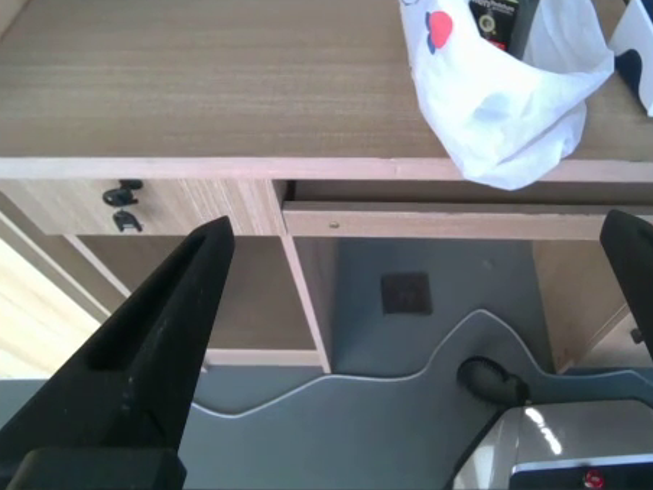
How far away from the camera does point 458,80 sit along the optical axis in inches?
12.75

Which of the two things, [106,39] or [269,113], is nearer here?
[269,113]

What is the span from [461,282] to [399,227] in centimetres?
63.5

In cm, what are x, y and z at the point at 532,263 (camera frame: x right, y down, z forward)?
(49.9, 4.6, 110.1)

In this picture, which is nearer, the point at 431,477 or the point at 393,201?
the point at 393,201

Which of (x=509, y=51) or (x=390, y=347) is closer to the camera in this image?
(x=509, y=51)

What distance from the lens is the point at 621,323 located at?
702 mm

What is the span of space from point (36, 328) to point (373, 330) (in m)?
0.61

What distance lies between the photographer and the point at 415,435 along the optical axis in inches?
35.94

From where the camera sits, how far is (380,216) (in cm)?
49.7

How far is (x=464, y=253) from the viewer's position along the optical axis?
3.724 ft

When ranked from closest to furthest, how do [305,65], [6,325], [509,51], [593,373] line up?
[509,51] → [305,65] → [6,325] → [593,373]

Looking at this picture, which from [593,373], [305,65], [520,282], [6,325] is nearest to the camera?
[305,65]

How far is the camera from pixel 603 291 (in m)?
0.76

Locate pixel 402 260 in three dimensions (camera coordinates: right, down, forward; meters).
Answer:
(0.186, 0.039, 1.136)

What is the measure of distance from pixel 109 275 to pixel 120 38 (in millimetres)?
304

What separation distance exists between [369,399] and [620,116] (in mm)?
721

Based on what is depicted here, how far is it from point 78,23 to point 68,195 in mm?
206

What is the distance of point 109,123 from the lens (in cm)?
45.8

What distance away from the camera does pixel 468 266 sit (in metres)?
1.11

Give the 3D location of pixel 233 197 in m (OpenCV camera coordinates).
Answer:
(-0.091, -0.047, 0.482)

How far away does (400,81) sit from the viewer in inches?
18.47

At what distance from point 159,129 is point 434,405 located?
0.75 meters
